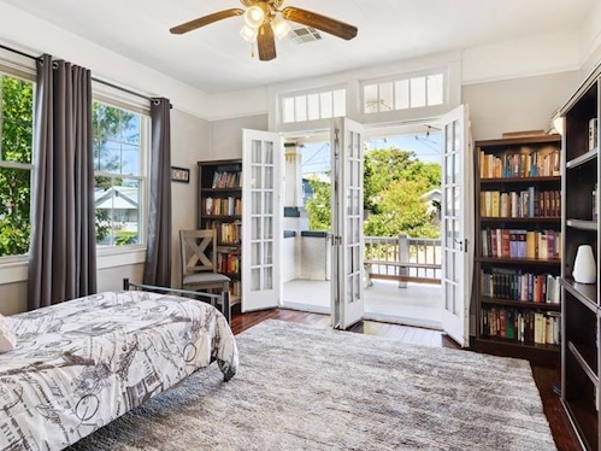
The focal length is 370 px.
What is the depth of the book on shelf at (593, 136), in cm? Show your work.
Opposite edges: (593, 118), (592, 149)
True size ~ 17.9 cm
Apparent size = sqrt((593 - 592)**2 + (149 - 118)**2) = 31 px
Distance from the camera = focal length * true size / apparent size = 370 * 17.9 / 31 = 213.6 cm
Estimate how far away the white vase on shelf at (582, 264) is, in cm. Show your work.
Opposite edges: (584, 244), (584, 284)
True size ~ 22.8 cm
Apparent size = 284 - 244 = 40 px
Distance from the camera = focal length * true size / apparent size = 370 * 22.8 / 40 = 210.9 cm
